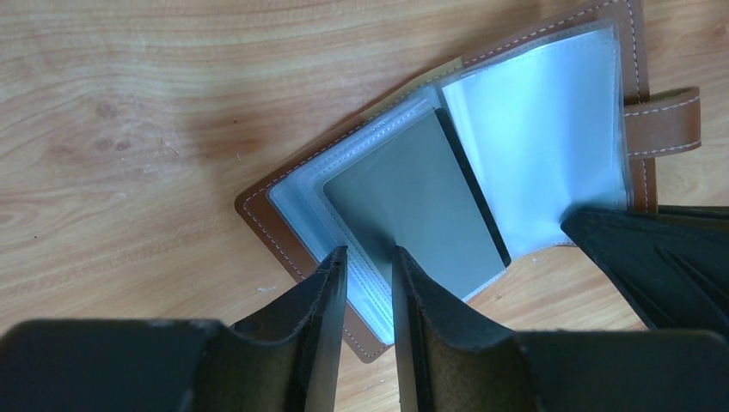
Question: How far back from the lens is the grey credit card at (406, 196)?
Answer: Looks like 15.3 cm.

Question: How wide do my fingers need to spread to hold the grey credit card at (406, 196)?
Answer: About 5.6 cm, judging by the image.

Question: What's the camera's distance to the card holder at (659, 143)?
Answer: The camera is 13.1 cm from the card holder at (659, 143).

